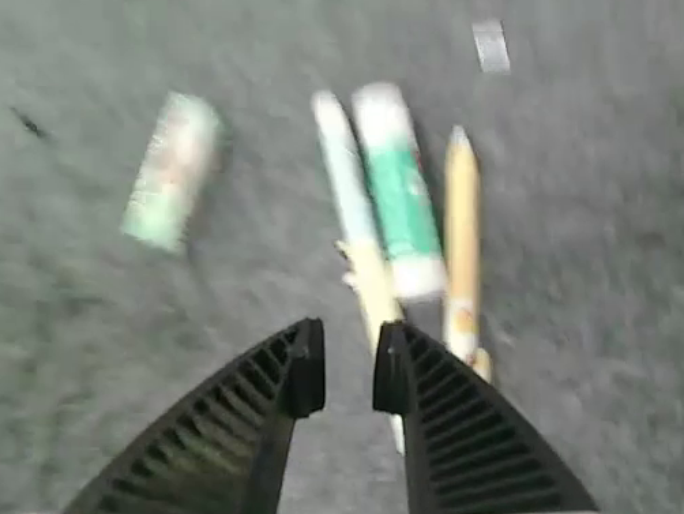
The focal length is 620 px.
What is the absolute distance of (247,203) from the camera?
0.829 feet

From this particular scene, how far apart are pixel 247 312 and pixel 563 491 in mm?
172

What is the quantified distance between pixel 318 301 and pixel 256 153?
0.223 feet

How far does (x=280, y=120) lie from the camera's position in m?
0.26

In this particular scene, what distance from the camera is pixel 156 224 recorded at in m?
0.24

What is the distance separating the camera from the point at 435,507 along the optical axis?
84 mm

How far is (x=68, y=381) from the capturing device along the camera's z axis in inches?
9.73

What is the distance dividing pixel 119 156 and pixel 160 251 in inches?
1.86

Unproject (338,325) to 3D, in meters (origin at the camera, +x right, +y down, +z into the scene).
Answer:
(-0.001, 0.026, 0.238)

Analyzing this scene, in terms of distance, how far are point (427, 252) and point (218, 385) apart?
131 mm

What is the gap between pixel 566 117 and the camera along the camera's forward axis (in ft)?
0.80

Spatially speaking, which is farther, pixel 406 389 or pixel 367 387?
pixel 367 387

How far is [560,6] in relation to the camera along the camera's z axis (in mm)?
254

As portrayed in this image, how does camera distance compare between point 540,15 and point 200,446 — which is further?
point 540,15

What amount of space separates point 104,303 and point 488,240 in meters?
0.15

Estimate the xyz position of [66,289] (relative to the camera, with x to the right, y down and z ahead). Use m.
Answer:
(-0.112, 0.013, 0.255)

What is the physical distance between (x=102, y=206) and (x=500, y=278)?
0.541 feet

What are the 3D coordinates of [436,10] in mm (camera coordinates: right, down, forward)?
(41, -106, 261)

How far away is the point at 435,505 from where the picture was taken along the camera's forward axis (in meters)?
0.08

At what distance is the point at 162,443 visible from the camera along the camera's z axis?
0.311 ft
